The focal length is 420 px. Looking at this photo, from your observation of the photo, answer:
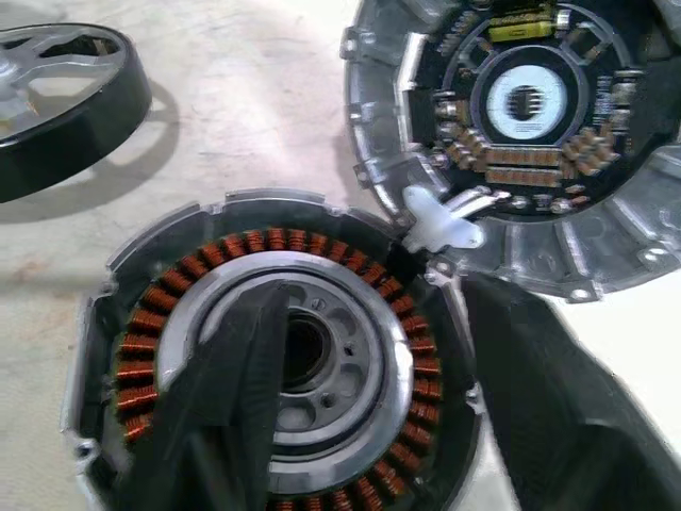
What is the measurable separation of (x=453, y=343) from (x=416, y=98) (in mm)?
67

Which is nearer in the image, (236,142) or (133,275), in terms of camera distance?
(133,275)

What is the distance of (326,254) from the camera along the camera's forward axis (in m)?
0.120

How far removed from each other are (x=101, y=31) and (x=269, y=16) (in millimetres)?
126

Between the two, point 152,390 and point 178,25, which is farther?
point 178,25

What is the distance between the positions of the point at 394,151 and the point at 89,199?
0.362ft

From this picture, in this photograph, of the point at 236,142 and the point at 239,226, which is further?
the point at 236,142

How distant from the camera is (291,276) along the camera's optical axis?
113 millimetres

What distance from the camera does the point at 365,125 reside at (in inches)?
4.69

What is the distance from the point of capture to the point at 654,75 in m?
0.083

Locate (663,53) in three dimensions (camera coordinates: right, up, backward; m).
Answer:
(0.064, 0.039, -0.081)

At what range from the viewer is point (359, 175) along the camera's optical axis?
4.84 inches

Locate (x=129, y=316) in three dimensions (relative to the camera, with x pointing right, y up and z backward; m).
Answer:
(-0.054, -0.016, -0.108)

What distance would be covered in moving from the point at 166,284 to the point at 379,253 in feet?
0.200

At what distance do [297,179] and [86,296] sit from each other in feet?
0.297

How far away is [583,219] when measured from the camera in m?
0.099

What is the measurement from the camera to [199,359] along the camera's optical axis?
0.227 ft

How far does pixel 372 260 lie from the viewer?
127 millimetres

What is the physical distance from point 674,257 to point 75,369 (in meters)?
0.139

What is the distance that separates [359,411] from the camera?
97 mm

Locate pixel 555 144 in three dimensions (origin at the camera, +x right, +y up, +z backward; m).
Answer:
(0.053, 0.026, -0.100)
